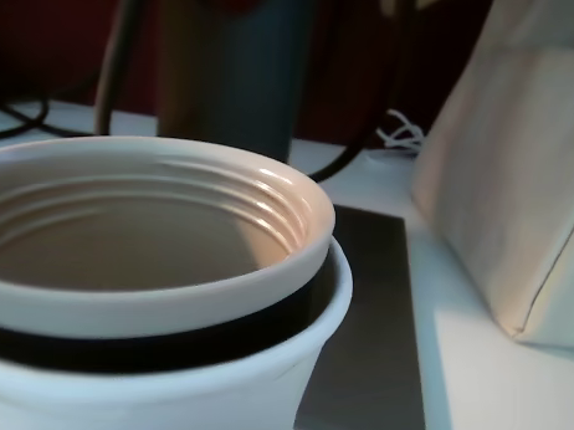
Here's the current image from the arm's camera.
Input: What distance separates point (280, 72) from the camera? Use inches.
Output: 8.3 inches
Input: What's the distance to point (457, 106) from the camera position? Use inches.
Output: 10.9 inches
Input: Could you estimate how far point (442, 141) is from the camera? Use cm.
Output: 28.3 centimetres
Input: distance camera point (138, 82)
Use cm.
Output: 44.1 centimetres
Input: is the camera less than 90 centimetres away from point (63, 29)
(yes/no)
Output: yes
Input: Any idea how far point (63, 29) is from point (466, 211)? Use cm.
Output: 42.4 centimetres
